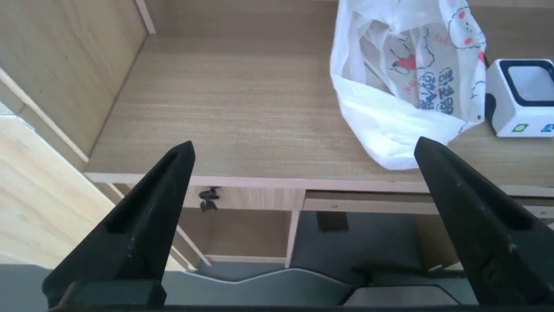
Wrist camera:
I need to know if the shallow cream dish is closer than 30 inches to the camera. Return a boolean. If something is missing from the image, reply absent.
absent
Estimate how far from the lens the surface at [290, 117] is. Roughly is fine.
18 inches
Find the bag and give the pixel. If something is missing from the image, reply absent.
[407, 78]
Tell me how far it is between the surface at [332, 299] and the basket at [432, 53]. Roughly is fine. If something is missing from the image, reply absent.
absent
The surface at [235, 127] is how far from the camera? Roughly is fine.
17 inches
